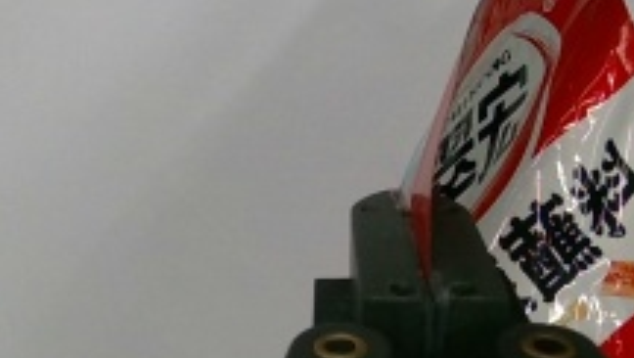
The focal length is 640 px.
**Question:** Any idea how far the pouch seen at (579, 221) is from the table seen at (80, 151)? Answer in a sentence.
**Answer:** Measured point to point, the pouch seen at (579, 221) and the table seen at (80, 151) are 8.6 in apart.

**Question:** does the pouch seen at (579, 221) sit closer to the lens than the table seen at (80, 151) does
**Answer:** Yes

**Question:** Estimate depth: the surface at (541, 177). Answer in a sentence.
**Answer:** The scene depth at the surface at (541, 177) is 7.3 in.

**Question:** Between the surface at (412, 39) and the surface at (520, 130), how far is it? Answer in a sentence.
**Answer:** The real-world distance between the surface at (520, 130) and the surface at (412, 39) is approximately 5.4 in.

**Question:** How much distance separates the camera from the surface at (16, 265)? Answer in a sentence.
**Answer:** The surface at (16, 265) has a depth from the camera of 10.8 in.

**Question:** Guess how far the surface at (412, 39) is from the lens. Answer in a sentence.
**Answer:** The camera sees the surface at (412, 39) at a depth of 11.9 in.

**Question:** distance between the surface at (541, 177) and the surface at (110, 333)? Answer in a sentence.
**Answer:** The segment joining the surface at (541, 177) and the surface at (110, 333) has a length of 6.9 in.

